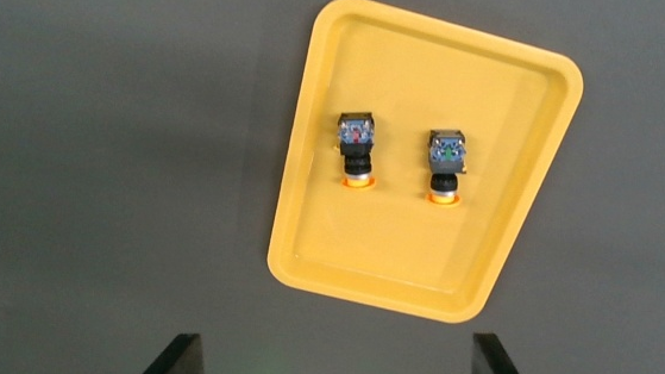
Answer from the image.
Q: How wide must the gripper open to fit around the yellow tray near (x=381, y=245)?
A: Somewhere near 26.3 cm.
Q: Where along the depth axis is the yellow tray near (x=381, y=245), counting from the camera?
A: The yellow tray near (x=381, y=245) sits about 55.4 cm away.
